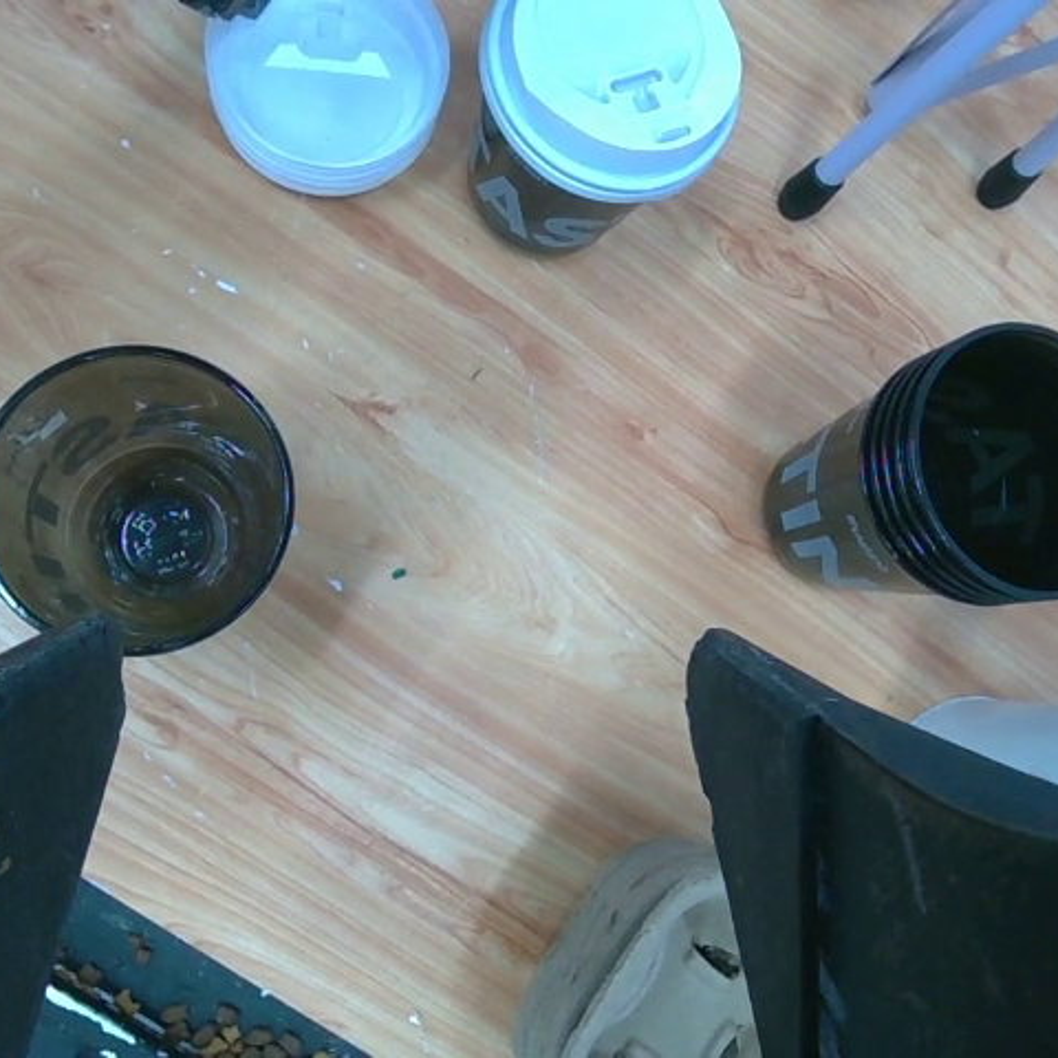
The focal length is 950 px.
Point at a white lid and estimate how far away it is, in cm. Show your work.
Position in the image: (329, 71)
Edges: (212, 98), (441, 98)
Size in pixels = 441 - 212 = 229 px
True size ≈ 8.7 cm
Depth = focal length * true size / size in pixels = 950 * 8.7 / 229 = 36.1 cm
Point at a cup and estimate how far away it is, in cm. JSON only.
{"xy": [966, 494], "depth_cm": 36.3}
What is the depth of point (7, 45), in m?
0.371
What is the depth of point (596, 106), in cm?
29.8
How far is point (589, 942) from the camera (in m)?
0.302
